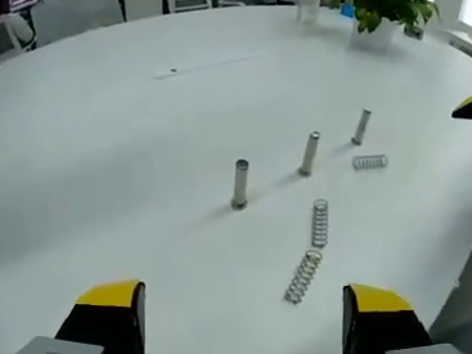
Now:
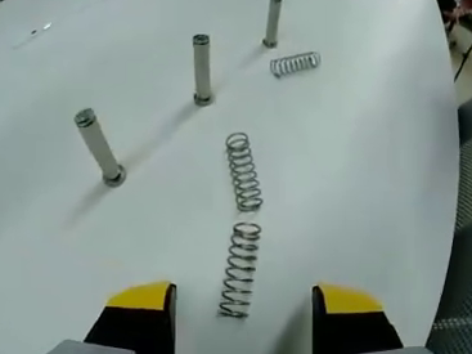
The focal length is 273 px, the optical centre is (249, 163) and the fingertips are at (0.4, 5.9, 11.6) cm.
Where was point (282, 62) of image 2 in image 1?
[361, 159]
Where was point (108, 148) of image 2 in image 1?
[245, 185]
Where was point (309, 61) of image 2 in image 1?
[380, 161]
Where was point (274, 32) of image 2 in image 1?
[361, 134]
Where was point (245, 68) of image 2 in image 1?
[335, 157]
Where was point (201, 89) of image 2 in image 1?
[305, 166]
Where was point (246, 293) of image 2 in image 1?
[302, 291]
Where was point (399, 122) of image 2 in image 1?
[429, 221]
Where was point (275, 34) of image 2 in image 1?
[362, 135]
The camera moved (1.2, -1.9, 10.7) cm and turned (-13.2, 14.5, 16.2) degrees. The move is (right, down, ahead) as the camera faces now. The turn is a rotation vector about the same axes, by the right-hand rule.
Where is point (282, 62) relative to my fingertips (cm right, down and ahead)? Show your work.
In image 1: (361, 159)
Lens distortion: too large to triangulate
Estimated depth ≈ 24.0 cm
Right of the camera ≈ 3.0 cm
Down from the camera ≈ -9.4 cm
From the fingertips = (right, down, depth) - fingertips = (3.0, -9.4, 24.0) - (0.4, 5.9, 11.6) = (2.6, -15.3, 12.4) cm
If I closed now, would that point be between the fingertips? no
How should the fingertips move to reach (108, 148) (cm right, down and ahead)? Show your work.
In image 1: (245, 185)
Lens distortion: too large to triangulate
Estimated depth ≈ 14.2 cm
Right of the camera ≈ -8.1 cm
Down from the camera ≈ -0.8 cm
From the fingertips = (right, down, depth) - fingertips = (-8.1, -0.8, 14.2) - (0.4, 5.9, 11.6) = (-8.5, -6.7, 2.6) cm
If I closed now, would that point be between the fingertips? no
